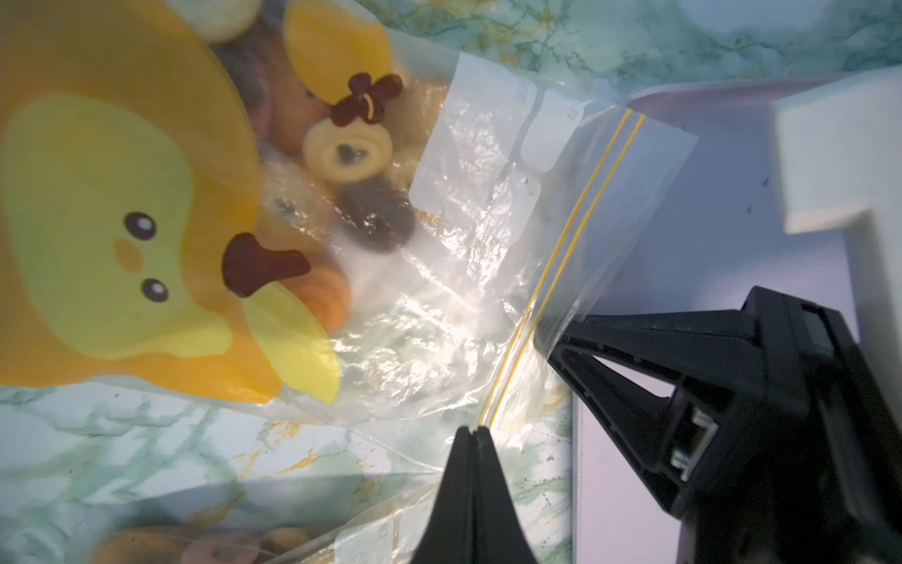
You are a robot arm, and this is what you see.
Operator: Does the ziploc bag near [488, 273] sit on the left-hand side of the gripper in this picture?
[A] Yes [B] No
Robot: [B]
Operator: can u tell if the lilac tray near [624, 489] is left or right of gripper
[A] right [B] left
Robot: [A]
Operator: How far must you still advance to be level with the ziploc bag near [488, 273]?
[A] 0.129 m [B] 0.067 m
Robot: [B]
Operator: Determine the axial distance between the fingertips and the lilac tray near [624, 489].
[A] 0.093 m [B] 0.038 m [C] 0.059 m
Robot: [C]
